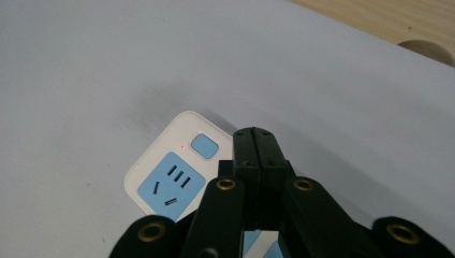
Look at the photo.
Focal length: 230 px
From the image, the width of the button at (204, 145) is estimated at 1.1 centimeters.
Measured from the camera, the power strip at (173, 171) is 14.8 centimeters away.
